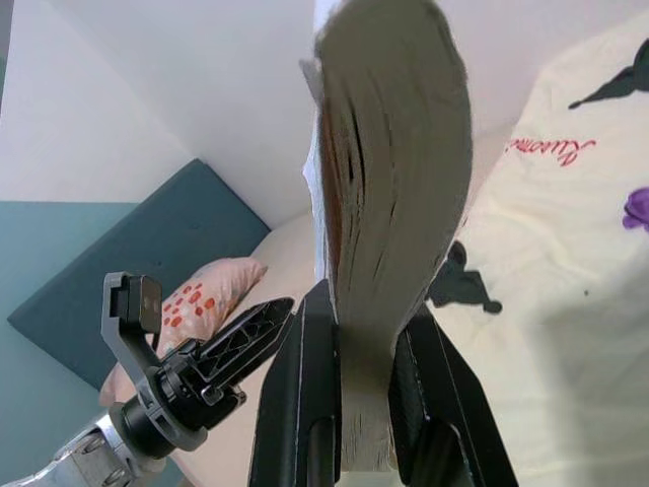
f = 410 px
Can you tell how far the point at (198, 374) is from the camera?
260 millimetres
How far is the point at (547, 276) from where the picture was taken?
415 millimetres
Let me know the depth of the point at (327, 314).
75 millimetres
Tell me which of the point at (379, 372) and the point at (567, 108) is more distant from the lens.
The point at (567, 108)
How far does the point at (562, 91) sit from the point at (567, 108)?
61 millimetres
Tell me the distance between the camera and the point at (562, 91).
692 millimetres
